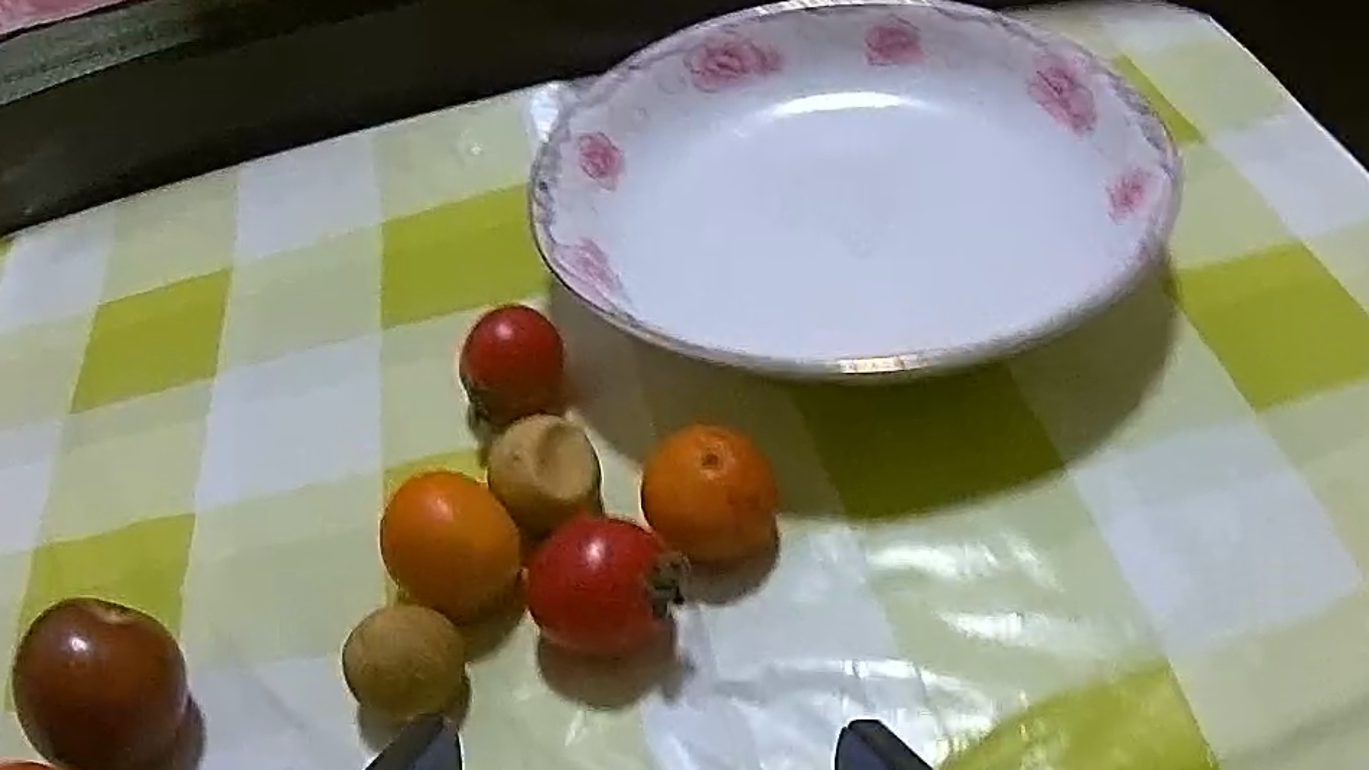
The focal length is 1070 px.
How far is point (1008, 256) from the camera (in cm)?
29.0
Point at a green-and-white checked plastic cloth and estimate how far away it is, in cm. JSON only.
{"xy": [1285, 529], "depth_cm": 22.4}
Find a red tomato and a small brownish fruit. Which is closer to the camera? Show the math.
Red tomato: at (602, 581), depth ≈ 22.3 cm
Small brownish fruit: at (539, 463), depth ≈ 25.0 cm
Compare the depths: 22.3 < 25.0
Closer to the camera: red tomato
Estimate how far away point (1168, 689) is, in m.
0.206
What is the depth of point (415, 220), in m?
0.353
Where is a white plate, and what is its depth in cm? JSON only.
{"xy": [836, 189], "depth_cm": 32.1}
